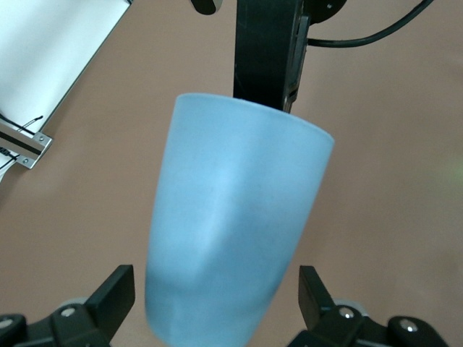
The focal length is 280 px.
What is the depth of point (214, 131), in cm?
11.0
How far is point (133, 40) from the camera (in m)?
0.689
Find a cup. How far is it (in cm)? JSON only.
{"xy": [244, 163], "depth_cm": 10.8}
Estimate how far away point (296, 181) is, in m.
0.116
